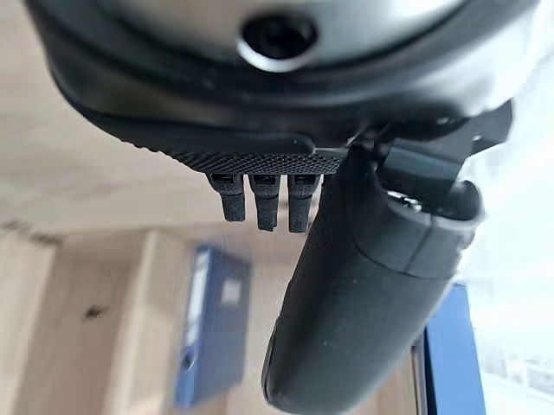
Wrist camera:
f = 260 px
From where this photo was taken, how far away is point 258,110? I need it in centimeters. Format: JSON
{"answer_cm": 5.3}
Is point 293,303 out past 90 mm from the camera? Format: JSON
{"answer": false}
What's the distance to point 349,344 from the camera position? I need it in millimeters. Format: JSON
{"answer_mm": 64}
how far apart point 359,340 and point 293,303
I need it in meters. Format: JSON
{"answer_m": 0.019}
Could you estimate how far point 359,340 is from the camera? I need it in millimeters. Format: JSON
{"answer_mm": 62}
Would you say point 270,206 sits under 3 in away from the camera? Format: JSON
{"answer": false}
